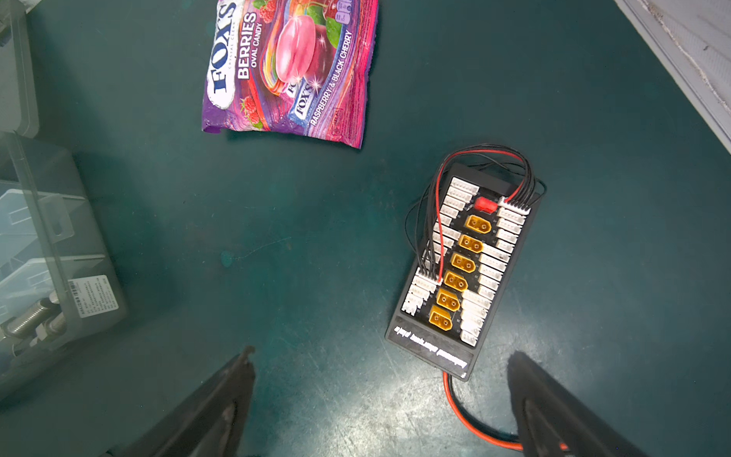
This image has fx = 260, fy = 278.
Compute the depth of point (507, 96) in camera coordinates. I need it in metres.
0.201 m
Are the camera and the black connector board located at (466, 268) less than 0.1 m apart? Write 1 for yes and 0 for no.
0
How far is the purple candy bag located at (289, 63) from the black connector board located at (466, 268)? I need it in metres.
0.205 m
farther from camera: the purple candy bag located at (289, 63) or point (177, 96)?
point (177, 96)
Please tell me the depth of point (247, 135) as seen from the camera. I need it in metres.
0.257 m
